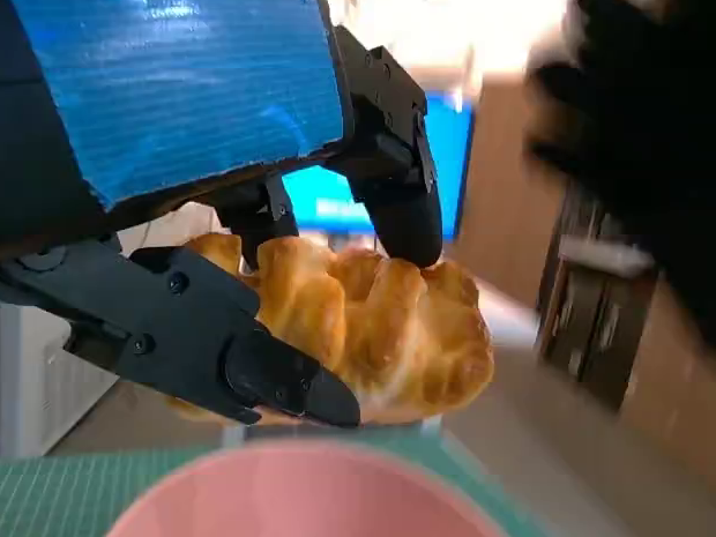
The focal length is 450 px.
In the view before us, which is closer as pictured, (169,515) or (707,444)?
(169,515)

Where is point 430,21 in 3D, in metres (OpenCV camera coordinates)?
(0.702, -2.402, 4.406)

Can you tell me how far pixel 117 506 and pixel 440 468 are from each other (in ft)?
0.947

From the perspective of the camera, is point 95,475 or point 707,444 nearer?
point 95,475

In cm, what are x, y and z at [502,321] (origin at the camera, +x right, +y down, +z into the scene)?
(31.5, 11.6, 98.5)

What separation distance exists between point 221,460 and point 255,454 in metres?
0.023

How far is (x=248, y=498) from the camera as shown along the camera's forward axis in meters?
0.271

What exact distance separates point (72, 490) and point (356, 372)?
0.321 m

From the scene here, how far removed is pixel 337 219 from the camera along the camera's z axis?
105.5 centimetres

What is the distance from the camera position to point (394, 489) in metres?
0.284

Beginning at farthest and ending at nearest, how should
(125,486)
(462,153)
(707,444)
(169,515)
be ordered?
(707,444) > (462,153) > (125,486) > (169,515)

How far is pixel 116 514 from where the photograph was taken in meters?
0.320

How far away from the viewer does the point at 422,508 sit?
27.2 cm

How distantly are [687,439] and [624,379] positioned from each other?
0.419 meters

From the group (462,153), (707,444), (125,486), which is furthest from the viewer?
(707,444)

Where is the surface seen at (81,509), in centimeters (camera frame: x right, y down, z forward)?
(-19.9, 17.4, 31.8)

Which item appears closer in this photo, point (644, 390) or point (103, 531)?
point (103, 531)

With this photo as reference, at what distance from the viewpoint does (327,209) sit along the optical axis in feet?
3.414

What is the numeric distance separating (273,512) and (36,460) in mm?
218

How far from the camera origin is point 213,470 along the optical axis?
0.259 meters

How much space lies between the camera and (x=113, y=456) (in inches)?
15.04

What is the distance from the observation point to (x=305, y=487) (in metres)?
0.287
